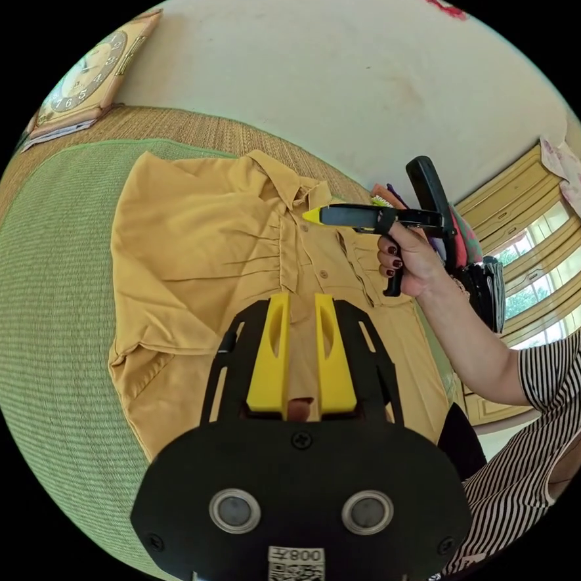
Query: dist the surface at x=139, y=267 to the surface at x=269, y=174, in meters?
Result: About 0.316 m.
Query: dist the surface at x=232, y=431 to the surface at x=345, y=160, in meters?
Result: About 1.055 m.
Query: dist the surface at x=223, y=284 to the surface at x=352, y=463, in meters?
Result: About 0.232 m.
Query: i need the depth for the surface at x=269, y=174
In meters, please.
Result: About 0.356 m.
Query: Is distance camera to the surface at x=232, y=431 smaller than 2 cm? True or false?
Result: False.
